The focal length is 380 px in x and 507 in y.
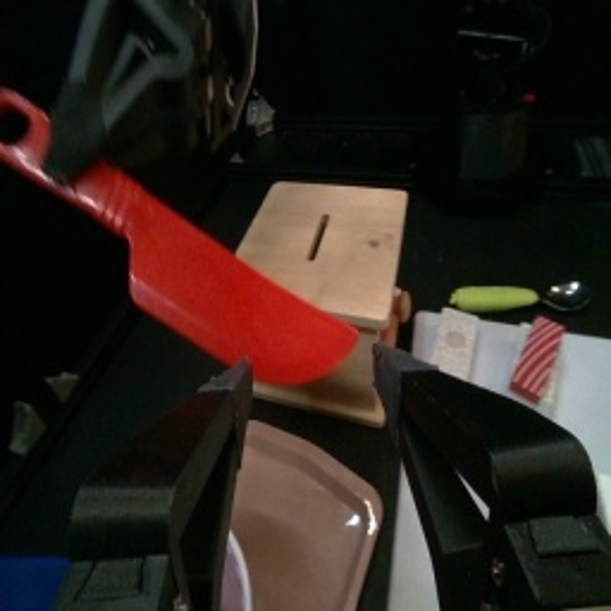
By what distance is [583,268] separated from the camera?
1.422ft

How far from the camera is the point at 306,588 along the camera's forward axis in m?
0.279

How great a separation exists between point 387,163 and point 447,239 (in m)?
0.183

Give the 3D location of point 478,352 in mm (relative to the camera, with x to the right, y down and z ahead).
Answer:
(176, 34, 381)

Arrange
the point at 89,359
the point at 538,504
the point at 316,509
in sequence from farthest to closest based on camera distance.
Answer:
the point at 89,359 > the point at 316,509 > the point at 538,504

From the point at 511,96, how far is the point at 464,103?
2.29 inches

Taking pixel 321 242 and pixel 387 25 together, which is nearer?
pixel 321 242

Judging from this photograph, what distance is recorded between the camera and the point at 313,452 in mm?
326

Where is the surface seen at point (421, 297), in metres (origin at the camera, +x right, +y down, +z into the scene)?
(0.136, -0.009, 0.441)

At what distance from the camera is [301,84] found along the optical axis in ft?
2.364

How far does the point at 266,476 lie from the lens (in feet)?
1.091

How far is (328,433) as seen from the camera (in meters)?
0.354

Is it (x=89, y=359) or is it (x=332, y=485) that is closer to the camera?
(x=332, y=485)

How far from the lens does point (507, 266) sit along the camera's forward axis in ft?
1.484

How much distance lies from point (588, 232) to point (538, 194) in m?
0.079

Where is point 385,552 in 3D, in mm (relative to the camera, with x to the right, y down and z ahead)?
(61, 142, 288)

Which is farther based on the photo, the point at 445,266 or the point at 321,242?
the point at 445,266

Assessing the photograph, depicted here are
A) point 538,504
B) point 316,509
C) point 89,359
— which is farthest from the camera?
point 89,359

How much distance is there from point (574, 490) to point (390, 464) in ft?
0.880

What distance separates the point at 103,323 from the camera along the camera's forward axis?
0.451 meters

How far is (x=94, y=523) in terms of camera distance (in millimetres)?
68

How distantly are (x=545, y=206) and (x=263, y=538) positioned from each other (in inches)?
19.09

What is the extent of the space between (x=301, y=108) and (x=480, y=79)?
0.361 m
